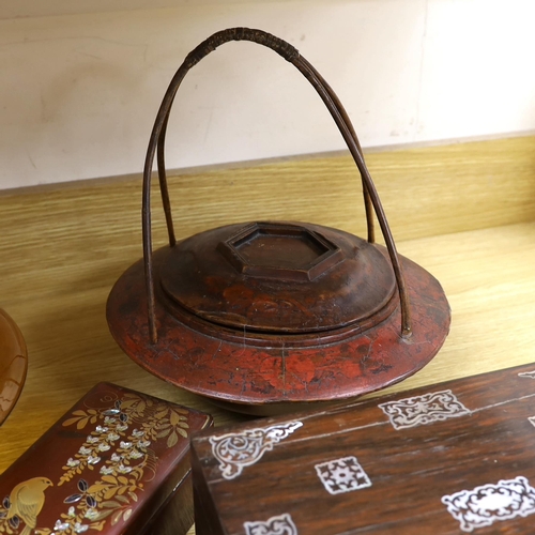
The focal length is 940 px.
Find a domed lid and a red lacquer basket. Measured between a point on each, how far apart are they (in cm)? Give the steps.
Domed lid: at (277, 278), depth ~ 88.6 cm
Red lacquer basket: at (274, 294), depth ~ 87.3 cm
Offset across the image ~ 1.5 cm
Depth offset = 88.6 - 87.3 = 1.3 cm
Distance = sqrt(offset across the image**2 + depth offset**2) = sqrt(1.5**2 + 1.3**2) = 2.0 cm
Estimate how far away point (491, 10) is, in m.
1.198
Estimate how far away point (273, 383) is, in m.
0.825
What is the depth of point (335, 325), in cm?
86.1
